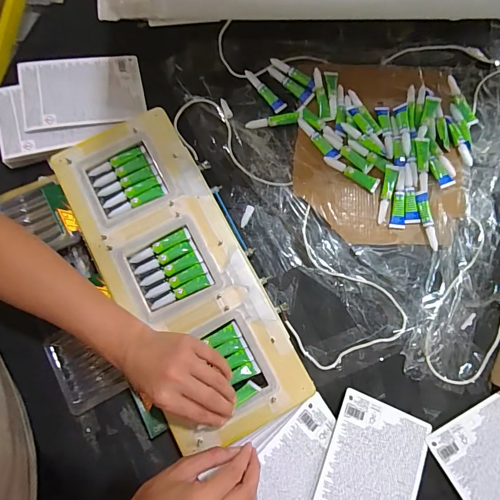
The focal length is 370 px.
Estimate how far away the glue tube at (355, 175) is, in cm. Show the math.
Endpoints: (323, 159), (378, 185)
Real span ≈ 8.5 cm
Span in pixels = √((378 − 323)² + (185 − 159)²) = 61 px
Depth = focal length × real span ÷ span in pixels = 370 × 8.5 ÷ 61 = 51.6 cm
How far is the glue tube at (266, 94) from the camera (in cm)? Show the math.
Endpoints: (244, 71), (283, 110)
Real span ≈ 8.3 cm
Span in pixels = √((283 − 244)² + (110 − 71)²) = 55 px
Depth = focal length × real span ÷ span in pixels = 370 × 8.3 ÷ 55 = 55.8 cm
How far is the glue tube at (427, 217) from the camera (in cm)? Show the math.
Endpoints: (420, 191), (433, 250)
Real span ≈ 8.2 cm
Span in pixels = √((433 − 420)² + (250 − 191)²) = 60 px
Depth = focal length × real span ÷ span in pixels = 370 × 8.2 ÷ 60 = 50.6 cm
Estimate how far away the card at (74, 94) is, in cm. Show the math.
Endpoints: (22, 97), (142, 84)
Real span ≈ 17.7 cm
Span in pixels = √((142 − 22)² + (97 − 84)²) = 121 px
Depth = focal length × real span ÷ span in pixels = 370 × 17.7 ÷ 121 = 54.1 cm
